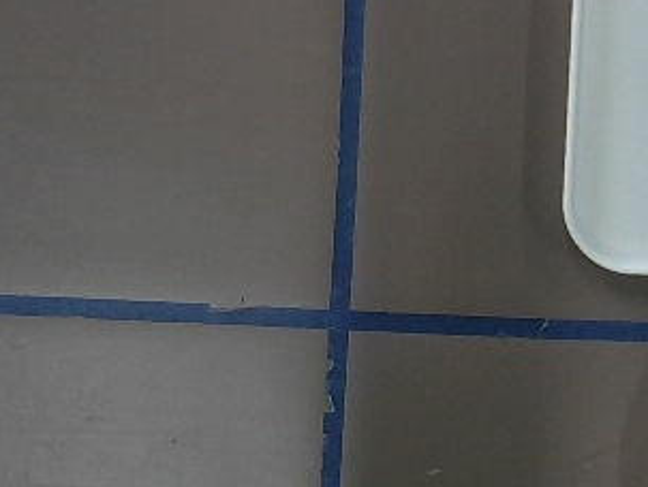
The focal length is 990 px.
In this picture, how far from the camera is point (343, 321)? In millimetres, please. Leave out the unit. 491
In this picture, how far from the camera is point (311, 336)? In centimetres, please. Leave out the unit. 49.1
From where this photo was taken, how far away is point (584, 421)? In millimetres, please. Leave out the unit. 492
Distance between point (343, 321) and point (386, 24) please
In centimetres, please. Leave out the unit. 14.6
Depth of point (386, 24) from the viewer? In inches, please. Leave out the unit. 19.3
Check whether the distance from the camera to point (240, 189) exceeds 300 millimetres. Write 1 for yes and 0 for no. 1
